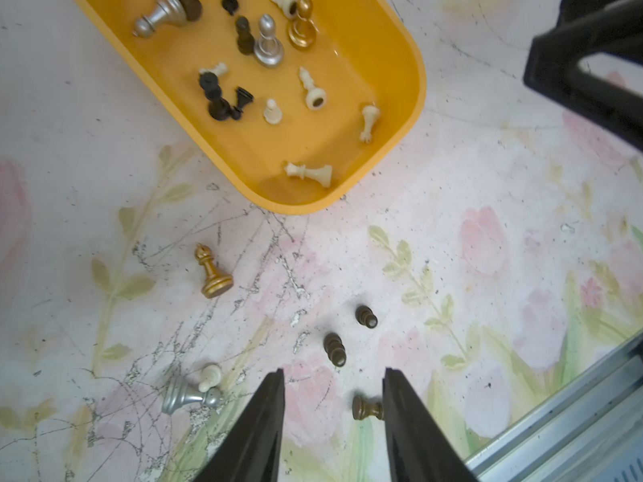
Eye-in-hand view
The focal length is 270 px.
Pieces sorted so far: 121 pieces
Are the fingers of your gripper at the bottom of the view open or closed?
Open
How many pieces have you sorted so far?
121 pieces
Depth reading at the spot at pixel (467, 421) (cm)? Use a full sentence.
The camera sees the spot at pixel (467, 421) at a depth of 25.8 cm.
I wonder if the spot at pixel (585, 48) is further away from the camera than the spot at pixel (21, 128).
no
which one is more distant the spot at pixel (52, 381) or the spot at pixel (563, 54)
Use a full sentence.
Between the spot at pixel (52, 381) and the spot at pixel (563, 54), the more distant from the lens is the spot at pixel (52, 381).
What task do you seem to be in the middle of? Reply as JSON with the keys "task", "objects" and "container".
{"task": "tidying up, apparently by putting loose pieces away", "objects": "chess pieces", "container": "yellow-orange tray"}
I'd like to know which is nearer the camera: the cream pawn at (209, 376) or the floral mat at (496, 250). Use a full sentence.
In this photo, of the cream pawn at (209, 376) and the floral mat at (496, 250), the one closer to the camera is the cream pawn.
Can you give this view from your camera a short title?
Chess pieces on a floral surface
